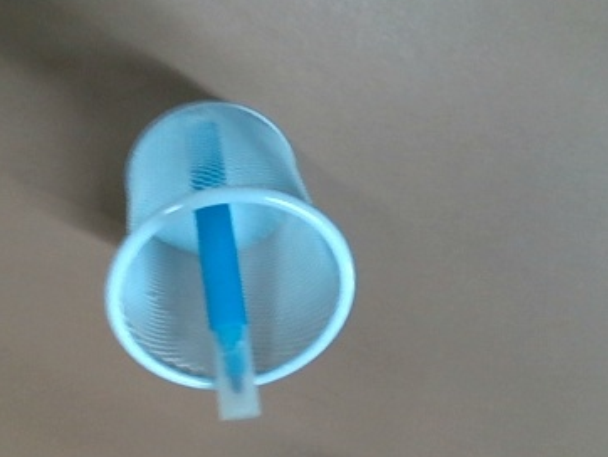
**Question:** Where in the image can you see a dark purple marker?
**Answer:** no dark purple marker in view

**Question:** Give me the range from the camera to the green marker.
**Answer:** not in the image

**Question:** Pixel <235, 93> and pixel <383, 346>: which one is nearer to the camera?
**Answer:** pixel <235, 93>

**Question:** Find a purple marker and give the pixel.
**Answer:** no purple marker in this image

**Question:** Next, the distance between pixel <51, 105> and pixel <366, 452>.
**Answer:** 12 inches

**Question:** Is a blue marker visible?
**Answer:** yes

